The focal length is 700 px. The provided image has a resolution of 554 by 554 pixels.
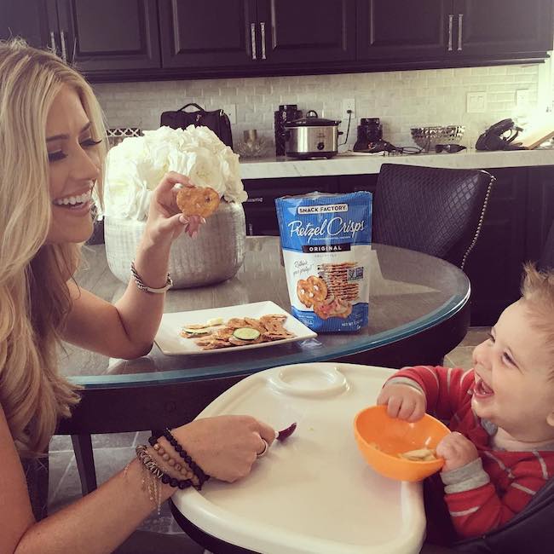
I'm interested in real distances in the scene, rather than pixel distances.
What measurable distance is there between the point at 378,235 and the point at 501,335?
153 cm

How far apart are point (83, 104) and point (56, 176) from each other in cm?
20

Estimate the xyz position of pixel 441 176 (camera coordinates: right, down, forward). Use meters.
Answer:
(0.53, -0.33, 2.25)

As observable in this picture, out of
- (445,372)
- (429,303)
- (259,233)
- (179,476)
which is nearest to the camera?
(179,476)

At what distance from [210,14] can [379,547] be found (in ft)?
12.0

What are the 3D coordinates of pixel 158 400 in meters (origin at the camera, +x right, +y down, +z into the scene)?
(-0.18, 0.19, 1.06)

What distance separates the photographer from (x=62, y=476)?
2.49m

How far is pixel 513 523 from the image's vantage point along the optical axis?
28.0 inches

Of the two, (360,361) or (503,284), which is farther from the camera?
(503,284)

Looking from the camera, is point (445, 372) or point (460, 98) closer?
point (445, 372)

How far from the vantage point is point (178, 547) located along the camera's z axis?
41.9 inches

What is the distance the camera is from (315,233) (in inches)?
46.6

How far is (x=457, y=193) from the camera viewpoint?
2127 millimetres

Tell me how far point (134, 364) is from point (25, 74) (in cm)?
49

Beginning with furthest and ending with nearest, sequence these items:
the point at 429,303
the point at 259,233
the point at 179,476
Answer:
1. the point at 259,233
2. the point at 429,303
3. the point at 179,476

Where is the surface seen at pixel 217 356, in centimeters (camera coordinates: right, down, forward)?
(-10, 13, 115)

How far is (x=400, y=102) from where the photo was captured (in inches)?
174

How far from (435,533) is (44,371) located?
2.09 feet

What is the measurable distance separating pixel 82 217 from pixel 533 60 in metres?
3.66

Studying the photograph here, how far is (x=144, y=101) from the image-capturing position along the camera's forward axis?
4.31 metres

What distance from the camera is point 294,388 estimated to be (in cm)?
103

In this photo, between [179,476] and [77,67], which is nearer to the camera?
[179,476]

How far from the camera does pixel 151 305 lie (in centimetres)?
132
